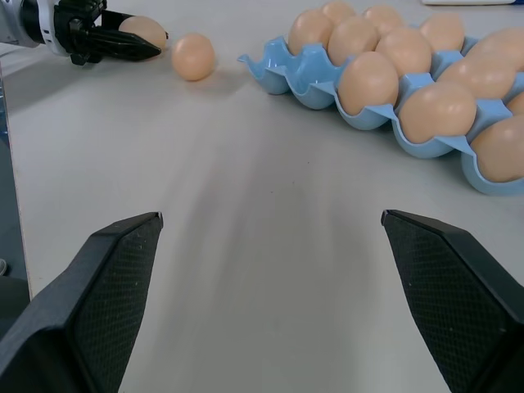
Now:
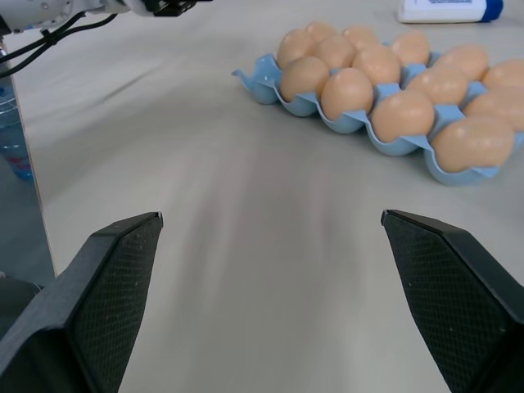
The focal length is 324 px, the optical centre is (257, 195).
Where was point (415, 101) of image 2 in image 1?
[454, 95]
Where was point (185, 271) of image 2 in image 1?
[178, 295]
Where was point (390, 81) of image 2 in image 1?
[420, 70]
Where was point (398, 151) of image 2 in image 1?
[429, 153]
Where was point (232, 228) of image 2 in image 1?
[234, 242]
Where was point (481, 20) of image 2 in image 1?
[514, 2]
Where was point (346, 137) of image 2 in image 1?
[369, 135]
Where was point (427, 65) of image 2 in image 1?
[462, 53]
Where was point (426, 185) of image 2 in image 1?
[462, 194]
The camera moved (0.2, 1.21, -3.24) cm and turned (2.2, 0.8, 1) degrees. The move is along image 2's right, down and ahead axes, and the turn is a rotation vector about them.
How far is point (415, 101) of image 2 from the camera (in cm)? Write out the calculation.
Same point in image 1: (454, 95)
Lens distortion: small
With the camera's turn undone = (454, 95) rotated by (-2.2, -0.8, -1) degrees = (444, 106)
Shift in x = 444 - 415 = 29 px
Pixels from centre = 444 - 257 = 187 px
Depth = (focal length · move right - pixels from centre · move ahead) / shift = (324 · 0.2 - 187 · (-3.24)) / 29 = (64.8 - (-605.88)) / 29 = 670.68 / 29 = 23.1 cm
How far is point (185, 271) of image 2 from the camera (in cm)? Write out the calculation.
Same point in image 1: (178, 295)
Lens distortion: small
With the camera's turn undone = (178, 295) rotated by (-2.2, -0.8, -1) degrees = (174, 311)
Shift in y = 311 - 271 = 40 px
Pixels from centre = 311 - 195 = 116 px
Depth = (focal length · move down - pixels from centre · move ahead) / shift = (324 · 1.21 - 116 · (-3.24)) / 40 = (392.04 - (-375.84)) / 40 = 767.88 / 40 = 19.2 cm
